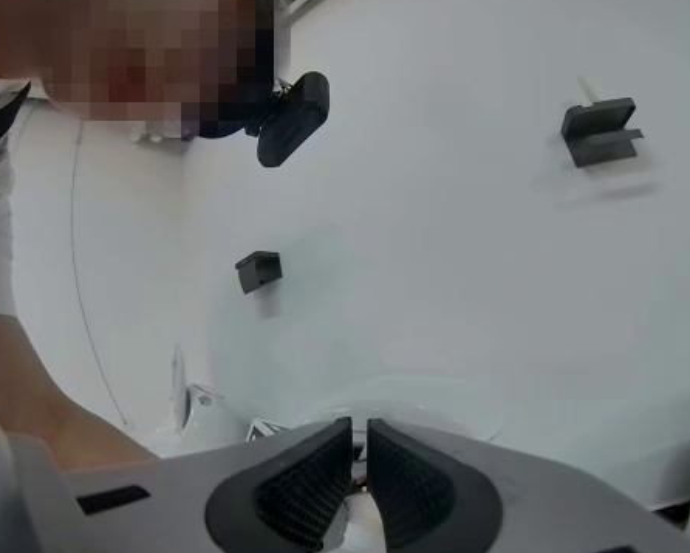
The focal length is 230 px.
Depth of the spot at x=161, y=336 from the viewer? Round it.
Approx. 154cm.
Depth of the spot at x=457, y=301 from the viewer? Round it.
Approx. 56cm.
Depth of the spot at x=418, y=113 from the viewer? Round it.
Approx. 64cm.
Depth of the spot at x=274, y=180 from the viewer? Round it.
Approx. 105cm.
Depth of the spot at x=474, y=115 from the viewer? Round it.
Approx. 54cm.
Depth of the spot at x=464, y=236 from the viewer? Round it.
Approx. 55cm.
